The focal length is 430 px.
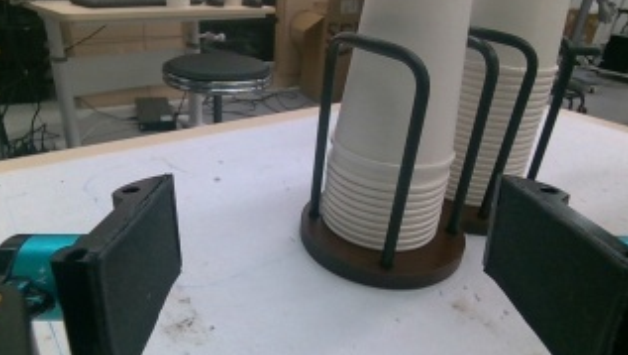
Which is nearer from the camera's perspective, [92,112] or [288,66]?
[92,112]

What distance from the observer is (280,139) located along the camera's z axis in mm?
443

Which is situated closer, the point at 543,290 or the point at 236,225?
the point at 543,290

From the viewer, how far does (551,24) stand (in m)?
0.274

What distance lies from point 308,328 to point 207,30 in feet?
6.613

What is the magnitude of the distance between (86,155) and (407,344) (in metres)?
0.310

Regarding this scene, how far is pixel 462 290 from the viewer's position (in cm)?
25.3

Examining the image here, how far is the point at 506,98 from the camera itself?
11.25 inches

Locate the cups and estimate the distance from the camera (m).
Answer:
(395, 127), 0.233 m

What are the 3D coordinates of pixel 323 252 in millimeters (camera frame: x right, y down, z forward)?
(6, 45, 257)

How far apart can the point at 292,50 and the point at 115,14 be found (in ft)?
5.951

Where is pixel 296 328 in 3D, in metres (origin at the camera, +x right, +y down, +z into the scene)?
(-0.009, 0.076, 0.214)

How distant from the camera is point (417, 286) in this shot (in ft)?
0.817

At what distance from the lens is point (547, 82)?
290mm

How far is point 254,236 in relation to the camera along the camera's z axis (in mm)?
284

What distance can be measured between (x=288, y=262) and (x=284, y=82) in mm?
2871

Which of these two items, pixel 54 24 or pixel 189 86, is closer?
pixel 189 86

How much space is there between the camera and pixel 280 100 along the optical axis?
9.139ft
